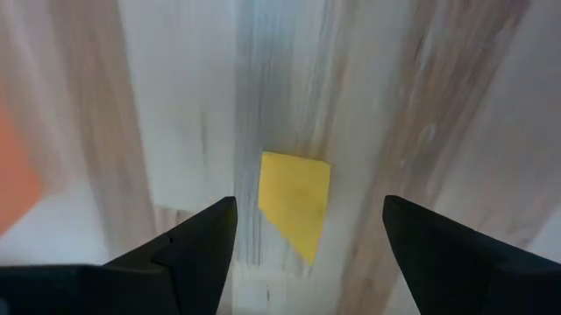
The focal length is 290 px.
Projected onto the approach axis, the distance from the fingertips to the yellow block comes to 1.1 centimeters.
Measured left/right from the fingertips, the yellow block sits 0.4 centimeters left.
